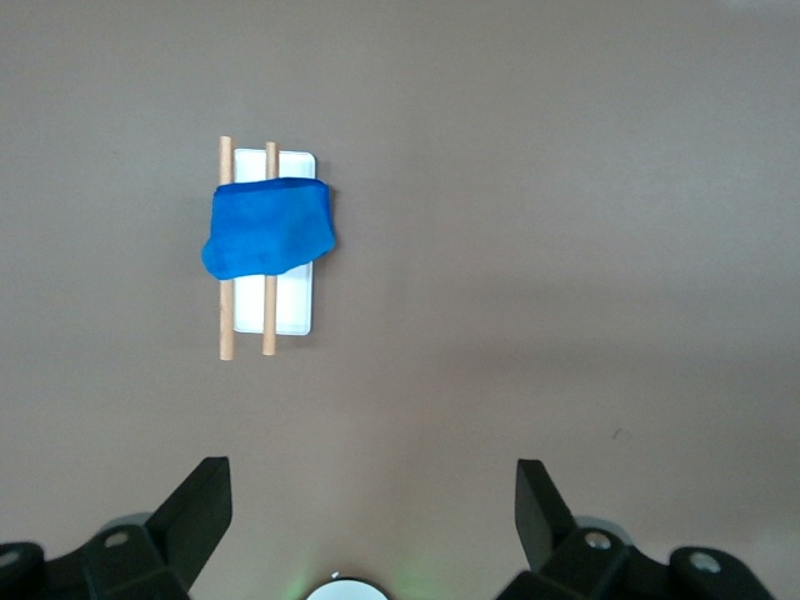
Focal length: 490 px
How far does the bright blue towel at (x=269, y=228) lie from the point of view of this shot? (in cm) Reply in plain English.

Looking through the camera, the bright blue towel at (x=269, y=228) is about 52.4 cm away.

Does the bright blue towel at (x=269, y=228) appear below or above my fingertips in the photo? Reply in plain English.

The bright blue towel at (x=269, y=228) appears above the fingertips in the photo.

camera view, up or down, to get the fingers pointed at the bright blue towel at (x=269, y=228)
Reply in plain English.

To be aimed dead at the bright blue towel at (x=269, y=228), I should move in my camera view up.

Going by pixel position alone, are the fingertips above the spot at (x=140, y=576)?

Yes.

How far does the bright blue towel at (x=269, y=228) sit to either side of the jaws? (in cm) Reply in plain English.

For the fingers to line up with the bright blue towel at (x=269, y=228), the hand should shift 13.6 cm to the left.

